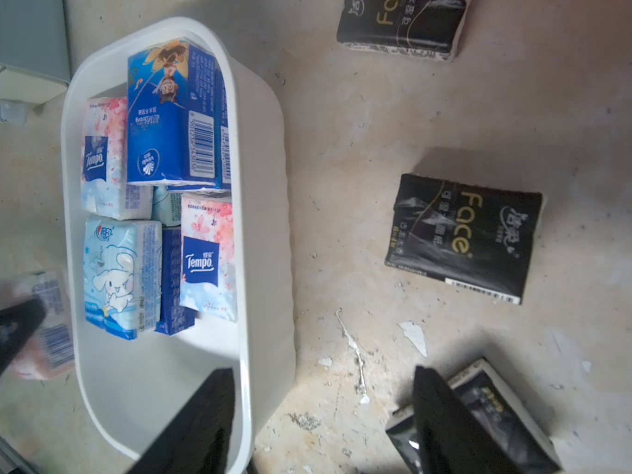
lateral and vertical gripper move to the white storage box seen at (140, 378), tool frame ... left 13.2 cm and down 12.9 cm
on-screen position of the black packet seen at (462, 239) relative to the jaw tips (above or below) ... above
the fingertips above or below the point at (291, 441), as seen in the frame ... above
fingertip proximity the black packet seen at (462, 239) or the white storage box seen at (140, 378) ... black packet
